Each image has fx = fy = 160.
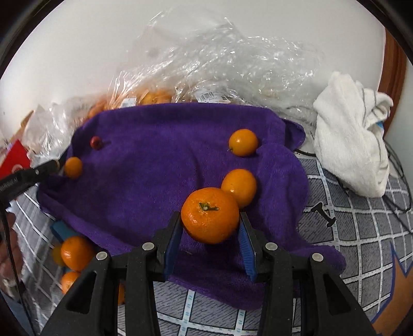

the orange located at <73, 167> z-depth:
0.171 m
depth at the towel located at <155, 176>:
0.177 m
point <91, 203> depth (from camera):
0.158 m
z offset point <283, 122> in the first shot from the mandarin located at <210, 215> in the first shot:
0.082 m
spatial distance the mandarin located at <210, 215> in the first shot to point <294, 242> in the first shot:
0.066 m
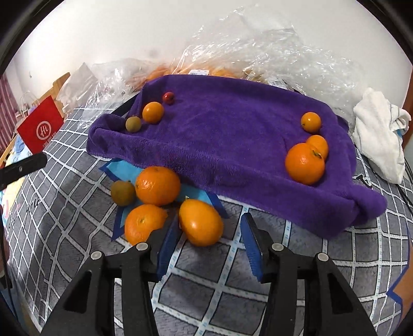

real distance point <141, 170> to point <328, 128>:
0.254 m
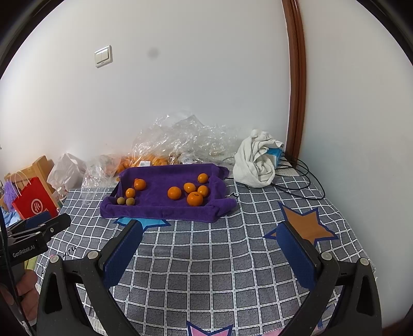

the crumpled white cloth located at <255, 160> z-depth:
0.491 m
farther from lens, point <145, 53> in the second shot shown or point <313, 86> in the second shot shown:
Point <145, 53> in the second shot shown
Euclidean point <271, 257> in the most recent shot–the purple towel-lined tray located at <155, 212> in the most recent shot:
0.299 m
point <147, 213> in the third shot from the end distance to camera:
0.148 m
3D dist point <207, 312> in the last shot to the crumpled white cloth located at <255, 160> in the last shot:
0.434 m
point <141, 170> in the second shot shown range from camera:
0.173 m
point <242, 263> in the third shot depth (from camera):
0.278 m
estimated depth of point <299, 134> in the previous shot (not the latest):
0.196 m
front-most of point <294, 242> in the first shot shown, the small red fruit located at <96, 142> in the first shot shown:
Point <294, 242> in the first shot shown
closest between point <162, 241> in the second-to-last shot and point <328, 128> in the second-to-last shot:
Point <162, 241> in the second-to-last shot
